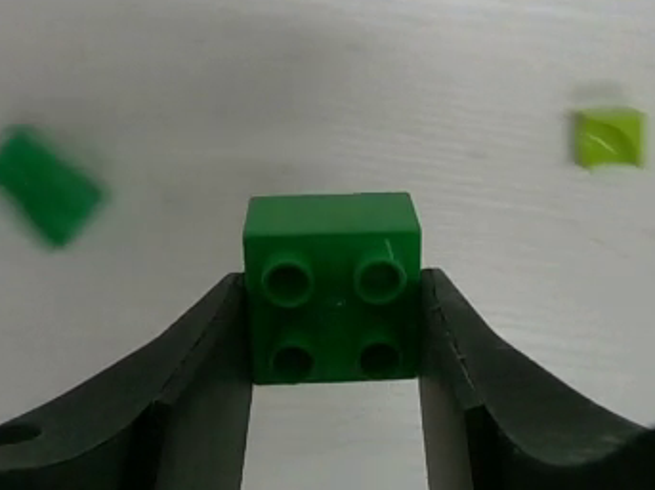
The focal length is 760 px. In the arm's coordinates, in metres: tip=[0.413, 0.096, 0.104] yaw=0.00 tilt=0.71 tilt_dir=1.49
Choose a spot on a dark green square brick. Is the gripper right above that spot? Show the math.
Dark green square brick: at (333, 260)
Spot straight below the gripper: (338, 287)
Gap right in the picture ≈ -0.001 m
Gap up in the picture ≈ 0.010 m
Picture right, in the arm's axes = (cos(yaw), sin(yaw)) = (cos(0.00), sin(0.00)) = (1.000, 0.000)
Picture up, in the arm's axes = (-sin(yaw), cos(yaw)) = (0.000, 1.000)
Move = gap right × picture right + gap up × picture up = -0.001 × (1.000, 0.000) + 0.010 × (0.000, 1.000) = (-0.001, 0.010) m
Target = tip + move = (0.413, 0.096) + (-0.001, 0.010) = (0.412, 0.106) m
Length of the move = √((-0.001)² + 0.010²) = 0.010 m
Lined up (within 0.02 m)? 0.010 < 0.02, so yes
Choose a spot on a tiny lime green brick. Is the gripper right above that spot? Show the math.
Tiny lime green brick: at (610, 136)
Spot straight below the gripper: (338, 287)
Gap right in the picture ≈ 0.079 m
Gap up in the picture ≈ 0.023 m
Picture right, in the arm's axes = (cos(yaw), sin(yaw)) = (cos(0.00), sin(0.00)) = (1.000, 0.000)
Picture up, in the arm's axes = (-sin(yaw), cos(yaw)) = (0.000, 1.000)
Move = gap right × picture right + gap up × picture up = 0.079 × (1.000, 0.000) + 0.023 × (0.000, 1.000) = (0.079, 0.023) m
Target = tip + move = (0.413, 0.096) + (0.079, 0.023) = (0.492, 0.119) m
Length of the move = √(0.079² + 0.023²) = 0.082 m
Lined up (within 0.02 m)? 0.082 ≥ 0.02, so no
